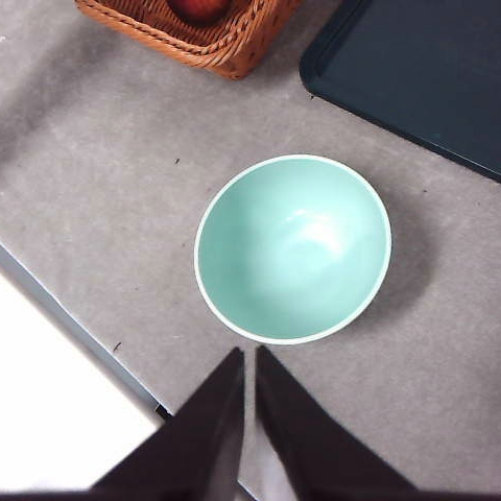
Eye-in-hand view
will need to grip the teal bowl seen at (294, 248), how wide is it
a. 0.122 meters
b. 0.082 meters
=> a
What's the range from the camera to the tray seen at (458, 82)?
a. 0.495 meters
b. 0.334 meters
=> b
